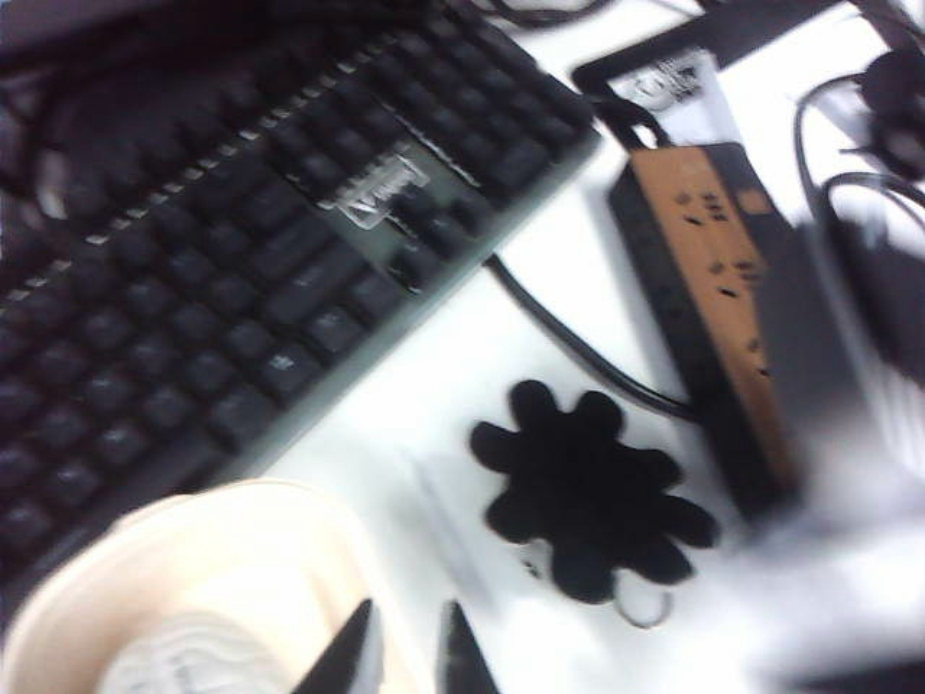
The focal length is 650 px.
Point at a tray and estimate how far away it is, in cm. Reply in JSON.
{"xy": [130, 563], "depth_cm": 21.7}
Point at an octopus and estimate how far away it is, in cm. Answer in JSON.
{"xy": [587, 490], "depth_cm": 24.0}
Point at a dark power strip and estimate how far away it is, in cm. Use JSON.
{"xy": [721, 289], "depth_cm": 30.8}
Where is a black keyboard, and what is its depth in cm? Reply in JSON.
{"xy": [217, 289], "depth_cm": 26.1}
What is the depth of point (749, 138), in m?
0.40
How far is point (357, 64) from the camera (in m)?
0.32
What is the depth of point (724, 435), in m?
0.29
